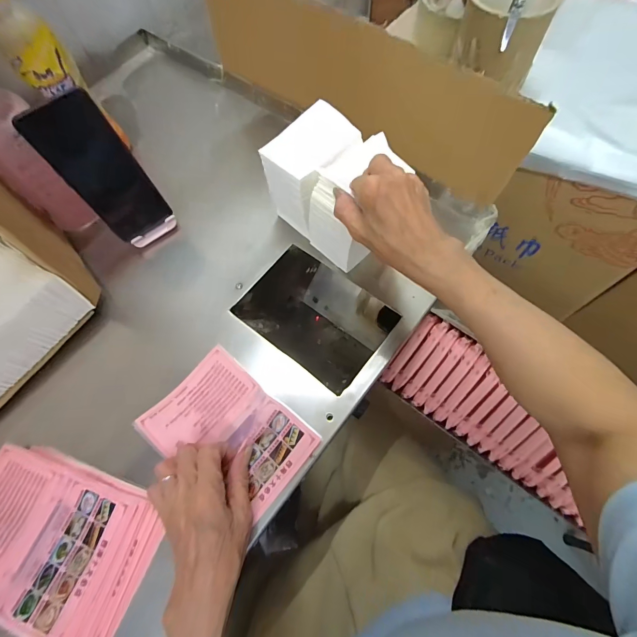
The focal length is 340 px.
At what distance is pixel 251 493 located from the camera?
0.34 metres

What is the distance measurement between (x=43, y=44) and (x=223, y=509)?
0.55 metres

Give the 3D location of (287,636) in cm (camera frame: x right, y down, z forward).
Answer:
(-3.9, 39.9, 42.5)

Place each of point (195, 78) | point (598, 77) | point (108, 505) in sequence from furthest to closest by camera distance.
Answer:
point (195, 78), point (598, 77), point (108, 505)

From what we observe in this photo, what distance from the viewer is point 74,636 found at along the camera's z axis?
288 millimetres

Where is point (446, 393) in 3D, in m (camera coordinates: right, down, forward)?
(0.168, 0.099, 0.444)

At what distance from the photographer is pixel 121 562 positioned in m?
0.31

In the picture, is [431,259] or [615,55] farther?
[615,55]

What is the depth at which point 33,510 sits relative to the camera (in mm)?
334

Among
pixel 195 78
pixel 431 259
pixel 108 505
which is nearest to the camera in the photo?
pixel 431 259

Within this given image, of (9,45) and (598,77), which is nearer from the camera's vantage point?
(9,45)

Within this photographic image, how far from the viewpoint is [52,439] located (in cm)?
44.8

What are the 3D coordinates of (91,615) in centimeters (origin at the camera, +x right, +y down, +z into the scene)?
(-19.9, 25.9, 29.5)

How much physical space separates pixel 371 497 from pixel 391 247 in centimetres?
37.4

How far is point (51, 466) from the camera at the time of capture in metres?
0.35

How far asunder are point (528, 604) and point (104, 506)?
17.92 inches

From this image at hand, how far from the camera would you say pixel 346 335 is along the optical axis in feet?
1.85

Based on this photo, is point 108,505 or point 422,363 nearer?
point 108,505

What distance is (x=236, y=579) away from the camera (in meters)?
0.28

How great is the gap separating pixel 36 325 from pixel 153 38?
22.84 inches

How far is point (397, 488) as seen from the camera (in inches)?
19.11

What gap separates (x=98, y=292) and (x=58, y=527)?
0.838 feet

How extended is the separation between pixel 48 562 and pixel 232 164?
537mm
